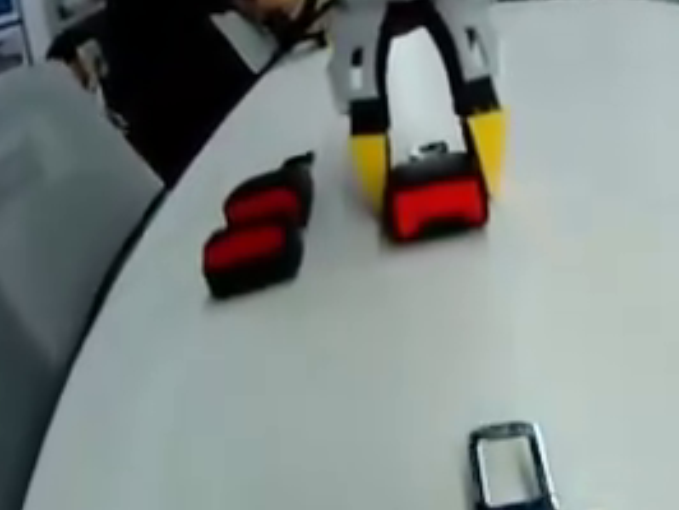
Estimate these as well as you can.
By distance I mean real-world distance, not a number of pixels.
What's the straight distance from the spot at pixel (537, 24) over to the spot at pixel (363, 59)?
84.7cm.

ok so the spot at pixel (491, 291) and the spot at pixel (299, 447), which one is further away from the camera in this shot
The spot at pixel (491, 291).

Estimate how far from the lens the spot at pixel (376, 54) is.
29.9cm.

